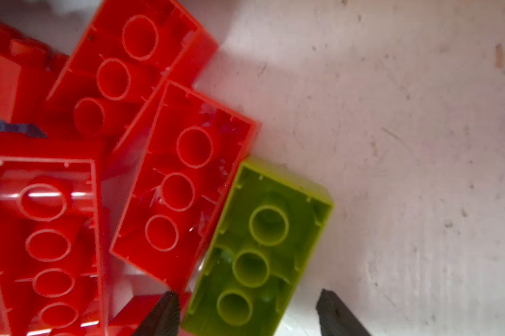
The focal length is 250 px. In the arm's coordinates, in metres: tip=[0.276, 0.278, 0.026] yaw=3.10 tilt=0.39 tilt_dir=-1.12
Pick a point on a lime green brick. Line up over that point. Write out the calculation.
Lime green brick: at (259, 260)
Spot straight below the gripper: (252, 306)
Gap right in the image ~ 0.002 m
Gap up in the image ~ 0.016 m
Image right, in the arm's axes = (cos(yaw), sin(yaw)) = (cos(3.10), sin(3.10)) = (-0.999, 0.042)
Image up, in the arm's axes = (-sin(yaw), cos(yaw)) = (-0.042, -0.999)
Move = gap right * image right + gap up * image up = 0.002 * (-0.999, 0.042) + 0.016 * (-0.042, -0.999) = (-0.003, -0.016) m
Goal = tip + move = (0.276, 0.278) + (-0.003, -0.016) = (0.273, 0.262) m
Distance to move = sqrt((-0.003)**2 + (-0.016)**2) = 0.016 m
Lined up already (within 0.02 m)? 0.016 < 0.02, so yes
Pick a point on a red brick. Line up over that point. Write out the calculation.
Red brick: at (184, 178)
Spot straight below the gripper: (252, 306)
Gap right in the image ~ -0.026 m
Gap up in the image ~ 0.045 m
Image right, in the arm's axes = (cos(yaw), sin(yaw)) = (cos(3.10), sin(3.10)) = (-0.999, 0.042)
Image up, in the arm's axes = (-sin(yaw), cos(yaw)) = (-0.042, -0.999)
Move = gap right * image right + gap up * image up = -0.026 * (-0.999, 0.042) + 0.045 * (-0.042, -0.999) = (0.024, -0.046) m
Goal = tip + move = (0.276, 0.278) + (0.024, -0.046) = (0.300, 0.232) m
Distance to move = sqrt(0.024**2 + (-0.046)**2) = 0.052 m
Lined up already (within 0.02 m)? 0.052 >= 0.02, so no
